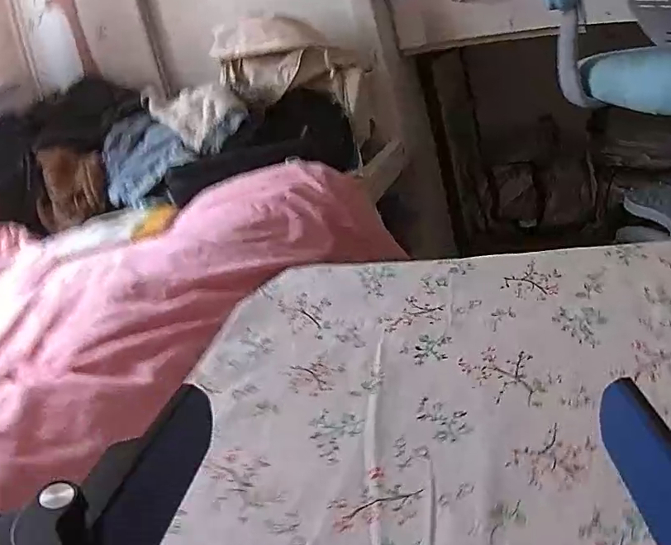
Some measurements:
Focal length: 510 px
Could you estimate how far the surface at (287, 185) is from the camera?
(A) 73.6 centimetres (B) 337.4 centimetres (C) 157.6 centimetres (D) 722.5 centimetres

(A) 73.6 centimetres

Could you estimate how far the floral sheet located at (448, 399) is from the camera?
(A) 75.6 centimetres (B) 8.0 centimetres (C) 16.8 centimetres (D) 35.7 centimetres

(D) 35.7 centimetres

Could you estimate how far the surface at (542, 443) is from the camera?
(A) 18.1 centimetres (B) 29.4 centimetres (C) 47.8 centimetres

(B) 29.4 centimetres

